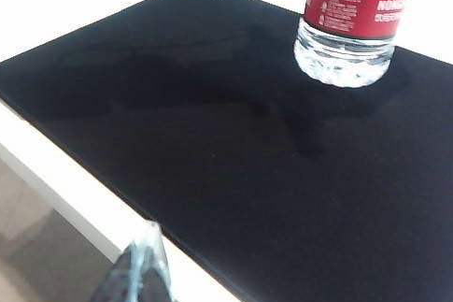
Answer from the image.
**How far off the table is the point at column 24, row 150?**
About 0 millimeters.

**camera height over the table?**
About 210 millimeters.

